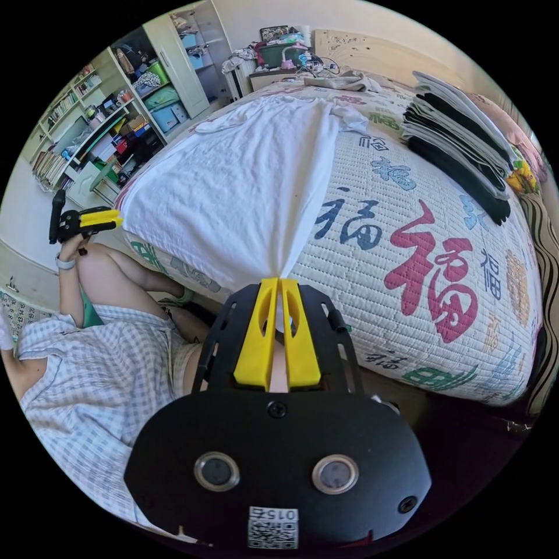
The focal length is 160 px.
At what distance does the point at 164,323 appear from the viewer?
1.504 ft

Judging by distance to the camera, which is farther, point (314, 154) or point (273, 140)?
point (273, 140)

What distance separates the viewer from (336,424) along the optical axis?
0.128 feet

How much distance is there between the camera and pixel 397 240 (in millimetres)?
168

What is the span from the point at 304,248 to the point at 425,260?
0.160 meters

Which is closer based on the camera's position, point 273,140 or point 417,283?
point 417,283

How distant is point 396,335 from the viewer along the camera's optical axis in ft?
0.528

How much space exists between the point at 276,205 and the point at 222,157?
0.196 m

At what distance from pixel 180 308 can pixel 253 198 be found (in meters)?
0.575

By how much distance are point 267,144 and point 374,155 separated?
0.672 feet

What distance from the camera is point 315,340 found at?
0.073 meters

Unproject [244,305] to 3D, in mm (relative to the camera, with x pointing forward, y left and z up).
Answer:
(93, 20, -13)

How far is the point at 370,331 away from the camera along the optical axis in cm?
17.3

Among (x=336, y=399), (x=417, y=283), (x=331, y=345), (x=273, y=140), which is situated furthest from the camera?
(x=273, y=140)

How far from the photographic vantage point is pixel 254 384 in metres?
0.058

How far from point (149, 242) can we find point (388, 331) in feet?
1.422

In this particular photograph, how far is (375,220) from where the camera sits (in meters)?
0.180

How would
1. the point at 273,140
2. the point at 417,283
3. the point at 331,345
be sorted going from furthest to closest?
the point at 273,140, the point at 417,283, the point at 331,345

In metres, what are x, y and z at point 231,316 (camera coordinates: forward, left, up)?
(0.085, 0.026, -0.018)

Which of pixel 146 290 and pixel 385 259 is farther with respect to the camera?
pixel 146 290

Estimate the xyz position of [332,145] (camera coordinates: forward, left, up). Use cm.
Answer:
(22.4, -9.5, 24.8)

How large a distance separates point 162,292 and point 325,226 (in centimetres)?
74.6

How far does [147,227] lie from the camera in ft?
0.860
